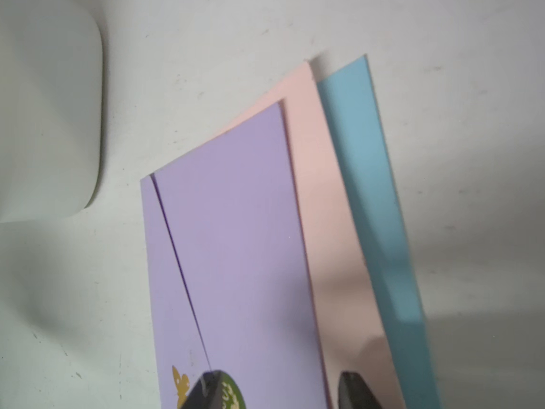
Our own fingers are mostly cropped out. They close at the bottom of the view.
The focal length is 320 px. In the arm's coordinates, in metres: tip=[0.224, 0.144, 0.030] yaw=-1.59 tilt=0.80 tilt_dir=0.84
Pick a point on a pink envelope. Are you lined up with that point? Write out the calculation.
Pink envelope: pixel (312, 170)
Going straight down, the gripper lands at: (320, 359)
Offset right in the picture ~ -0.003 m
Offset up in the picture ~ 0.064 m
Picture right, in the arm's axes = (cos(yaw), sin(yaw)) = (cos(-1.59), sin(-1.59)) = (-0.019, -1.000)
Picture up, in the arm's axes = (-sin(yaw), cos(yaw)) = (1.000, -0.019)
Move = offset right * picture right + offset up * picture up = -0.003 * (-0.019, -1.000) + 0.064 * (1.000, -0.019) = (0.064, 0.002) m
New position = tip + move = (0.224, 0.144) + (0.064, 0.002) = (0.288, 0.146) m
Distance to move = sqrt(0.064**2 + 0.002**2) = 0.064 m
Lined up (within 0.02 m)? 0.064 >= 0.02, so no
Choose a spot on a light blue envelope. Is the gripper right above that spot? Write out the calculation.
Light blue envelope: pixel (363, 170)
Going straight down, the gripper lands at: (320, 359)
Offset right in the picture ~ 0.017 m
Offset up in the picture ~ 0.062 m
Picture right, in the arm's axes = (cos(yaw), sin(yaw)) = (cos(-1.59), sin(-1.59)) = (-0.019, -1.000)
Picture up, in the arm's axes = (-sin(yaw), cos(yaw)) = (1.000, -0.019)
Move = offset right * picture right + offset up * picture up = 0.017 * (-0.019, -1.000) + 0.062 * (1.000, -0.019) = (0.062, -0.018) m
New position = tip + move = (0.224, 0.144) + (0.062, -0.018) = (0.286, 0.126) m
Distance to move = sqrt(0.062**2 + (-0.018)**2) = 0.065 m
Lined up (within 0.02 m)? 0.065 >= 0.02, so no
